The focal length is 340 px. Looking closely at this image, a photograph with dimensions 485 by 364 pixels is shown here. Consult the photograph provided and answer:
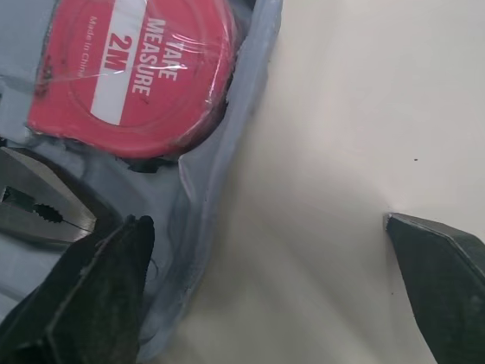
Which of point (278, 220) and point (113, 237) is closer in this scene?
point (113, 237)

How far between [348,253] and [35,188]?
0.317 ft

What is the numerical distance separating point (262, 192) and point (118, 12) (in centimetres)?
6.4

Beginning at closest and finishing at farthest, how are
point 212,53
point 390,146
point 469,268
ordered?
point 469,268
point 212,53
point 390,146

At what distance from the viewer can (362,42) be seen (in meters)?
0.109

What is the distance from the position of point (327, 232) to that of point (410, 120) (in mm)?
43

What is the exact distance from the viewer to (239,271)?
0.357 feet

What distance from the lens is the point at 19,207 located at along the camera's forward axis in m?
0.103

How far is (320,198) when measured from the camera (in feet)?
0.360

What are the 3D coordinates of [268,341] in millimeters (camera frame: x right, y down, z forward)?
(8, 52, 111)

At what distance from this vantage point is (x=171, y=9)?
88 mm

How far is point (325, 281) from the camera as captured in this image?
0.109m

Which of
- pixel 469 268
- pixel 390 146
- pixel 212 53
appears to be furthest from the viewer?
pixel 390 146

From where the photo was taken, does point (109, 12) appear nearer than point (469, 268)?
No

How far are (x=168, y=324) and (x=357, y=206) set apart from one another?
69mm

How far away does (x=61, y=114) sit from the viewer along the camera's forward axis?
0.096 m

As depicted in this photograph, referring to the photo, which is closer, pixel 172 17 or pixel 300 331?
pixel 172 17

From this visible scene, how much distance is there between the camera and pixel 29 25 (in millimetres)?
103

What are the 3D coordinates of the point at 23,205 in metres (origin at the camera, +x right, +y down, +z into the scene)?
(-0.065, 0.007, 0.103)

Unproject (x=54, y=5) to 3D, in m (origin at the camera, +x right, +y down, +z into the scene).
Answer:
(-0.053, -0.050, 0.099)

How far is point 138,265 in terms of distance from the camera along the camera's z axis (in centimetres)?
8.4
